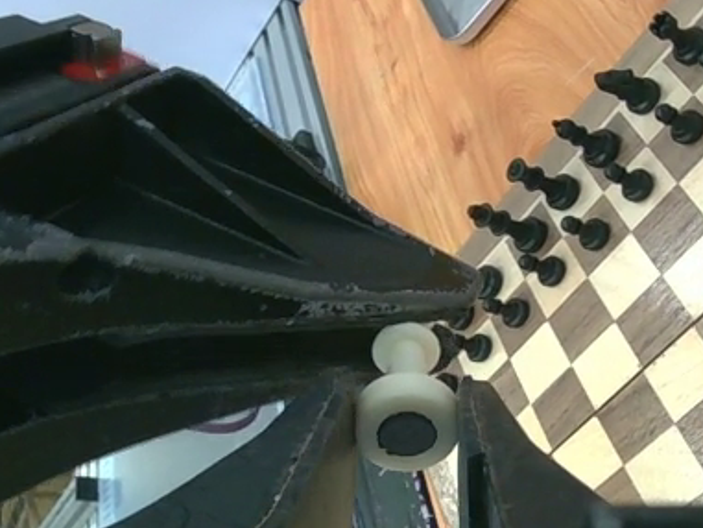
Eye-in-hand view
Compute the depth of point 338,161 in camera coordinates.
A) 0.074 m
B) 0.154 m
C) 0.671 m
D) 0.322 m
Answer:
C
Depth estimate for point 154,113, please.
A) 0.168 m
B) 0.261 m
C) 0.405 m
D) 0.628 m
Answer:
A
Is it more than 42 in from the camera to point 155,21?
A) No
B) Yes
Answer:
A
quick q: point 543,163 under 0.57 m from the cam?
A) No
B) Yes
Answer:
B
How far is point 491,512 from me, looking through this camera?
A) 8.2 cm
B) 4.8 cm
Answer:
A
